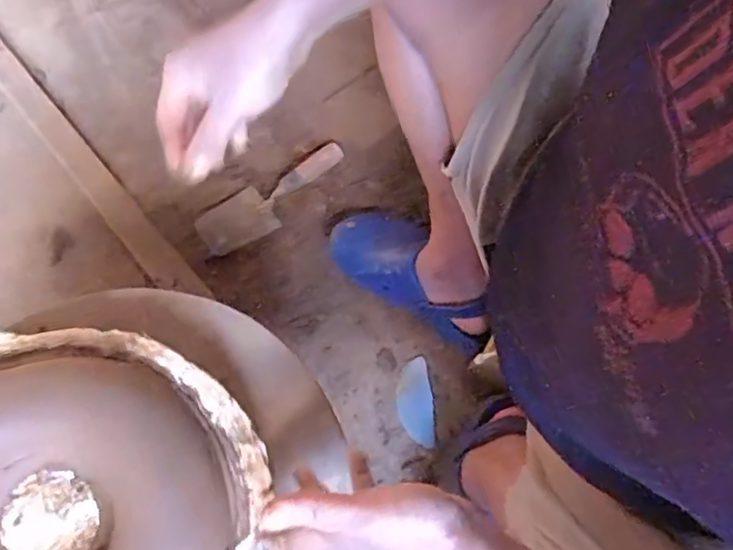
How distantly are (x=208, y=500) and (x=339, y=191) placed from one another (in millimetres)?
556

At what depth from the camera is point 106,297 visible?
0.544m

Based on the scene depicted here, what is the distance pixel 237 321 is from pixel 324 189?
38.2 centimetres

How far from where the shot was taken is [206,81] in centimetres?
42.7

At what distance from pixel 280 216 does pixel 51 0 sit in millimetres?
530

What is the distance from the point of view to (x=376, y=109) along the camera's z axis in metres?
0.871

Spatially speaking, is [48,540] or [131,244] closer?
[48,540]

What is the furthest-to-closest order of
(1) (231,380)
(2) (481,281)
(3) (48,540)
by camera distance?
(2) (481,281)
(1) (231,380)
(3) (48,540)

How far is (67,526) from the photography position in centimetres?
41.9

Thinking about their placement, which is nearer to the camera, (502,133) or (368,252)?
(502,133)

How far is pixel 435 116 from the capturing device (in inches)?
23.86

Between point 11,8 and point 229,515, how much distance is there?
0.967m

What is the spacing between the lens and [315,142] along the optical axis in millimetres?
874

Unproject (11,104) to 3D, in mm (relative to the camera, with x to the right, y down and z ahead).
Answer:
(-539, -258, 880)

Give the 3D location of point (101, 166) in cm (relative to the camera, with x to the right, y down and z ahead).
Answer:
(-39.4, -16.1, 86.6)

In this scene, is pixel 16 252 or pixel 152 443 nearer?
pixel 152 443

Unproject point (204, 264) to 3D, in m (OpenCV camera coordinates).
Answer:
(-0.234, -0.016, 0.844)

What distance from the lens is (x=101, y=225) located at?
82.8cm

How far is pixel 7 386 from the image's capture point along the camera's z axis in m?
0.431

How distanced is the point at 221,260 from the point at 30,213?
0.916 ft

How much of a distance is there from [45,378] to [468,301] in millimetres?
474

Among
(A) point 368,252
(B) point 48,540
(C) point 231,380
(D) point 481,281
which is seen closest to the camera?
(B) point 48,540

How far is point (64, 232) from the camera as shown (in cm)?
82.2
